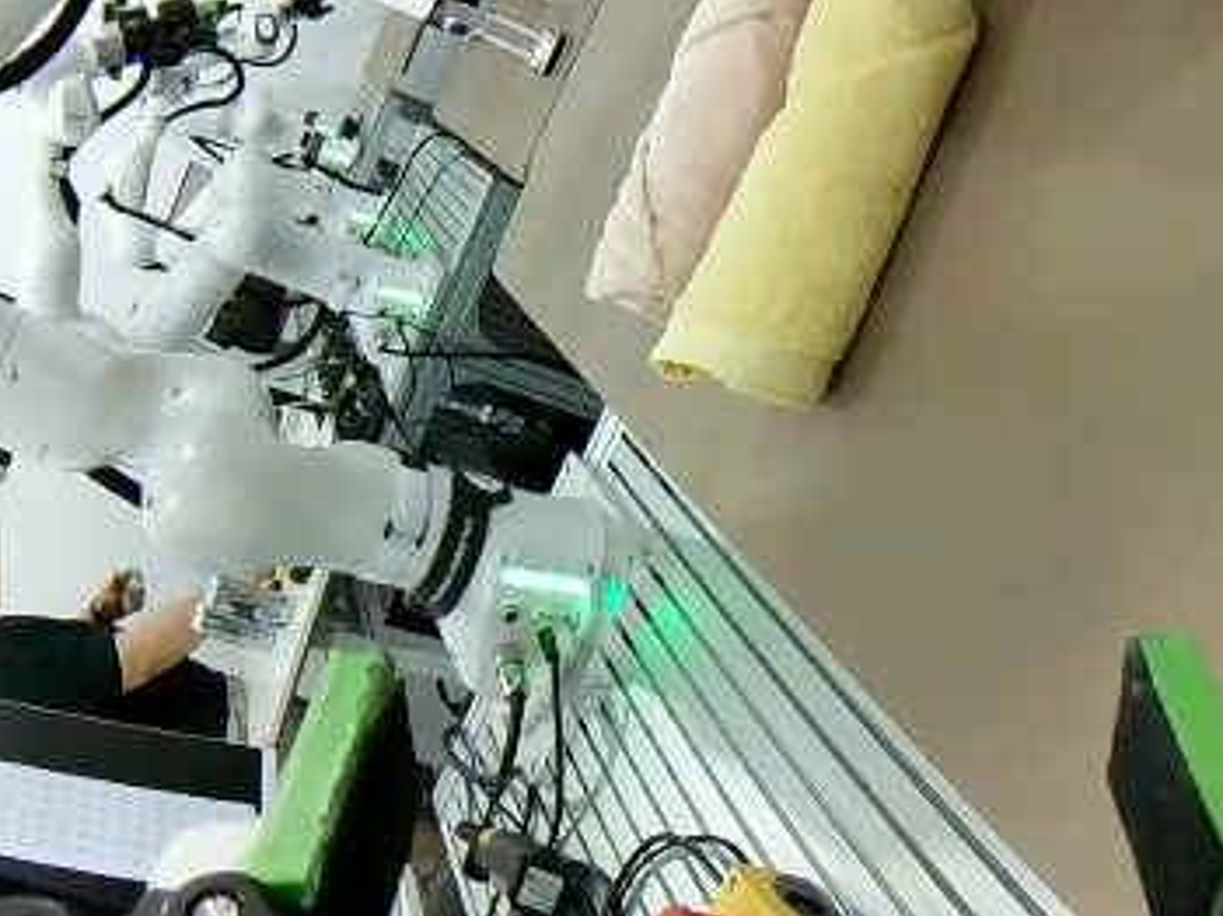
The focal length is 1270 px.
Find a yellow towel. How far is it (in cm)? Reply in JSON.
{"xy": [770, 305], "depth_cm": 55.9}
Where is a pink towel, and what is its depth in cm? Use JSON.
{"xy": [718, 106], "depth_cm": 69.8}
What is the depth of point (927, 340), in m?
0.546
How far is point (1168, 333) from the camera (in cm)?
42.4
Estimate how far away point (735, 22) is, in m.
0.695
